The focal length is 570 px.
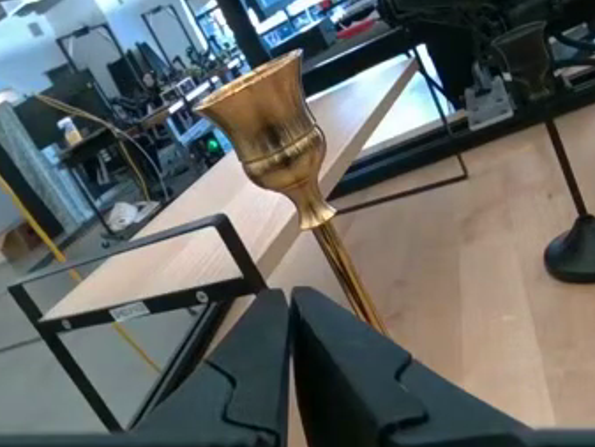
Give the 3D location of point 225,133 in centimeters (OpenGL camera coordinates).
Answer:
(-2.0, 2.4, -15.2)

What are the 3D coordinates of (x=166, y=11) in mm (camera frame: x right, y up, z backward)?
(-1199, 1937, -5066)

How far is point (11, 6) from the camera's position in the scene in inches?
179.52

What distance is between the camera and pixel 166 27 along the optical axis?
506.6 cm

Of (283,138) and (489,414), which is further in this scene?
(283,138)

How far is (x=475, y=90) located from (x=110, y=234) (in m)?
4.25

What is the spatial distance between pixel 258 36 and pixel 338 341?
1.10 m

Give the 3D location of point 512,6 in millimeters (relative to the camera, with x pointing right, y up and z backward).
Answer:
(187, 191, -521)

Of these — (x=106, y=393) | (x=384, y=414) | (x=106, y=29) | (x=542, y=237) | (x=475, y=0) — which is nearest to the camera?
(x=384, y=414)

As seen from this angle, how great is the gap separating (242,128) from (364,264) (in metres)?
0.44

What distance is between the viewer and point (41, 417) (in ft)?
8.75

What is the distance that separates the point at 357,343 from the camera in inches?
3.22

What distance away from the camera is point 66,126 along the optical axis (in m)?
4.31

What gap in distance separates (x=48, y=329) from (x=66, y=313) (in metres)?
0.02

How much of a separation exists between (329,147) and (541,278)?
0.587 ft

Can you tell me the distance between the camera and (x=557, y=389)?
1.107ft

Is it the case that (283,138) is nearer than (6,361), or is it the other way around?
(283,138)

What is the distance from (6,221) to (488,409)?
5.91 metres

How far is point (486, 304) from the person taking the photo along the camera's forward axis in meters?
0.44

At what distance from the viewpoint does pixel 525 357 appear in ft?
1.22

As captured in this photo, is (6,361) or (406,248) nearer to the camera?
(406,248)

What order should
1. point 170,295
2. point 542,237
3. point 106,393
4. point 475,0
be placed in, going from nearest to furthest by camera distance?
point 170,295 < point 542,237 < point 475,0 < point 106,393

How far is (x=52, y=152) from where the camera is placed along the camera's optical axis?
4403 millimetres
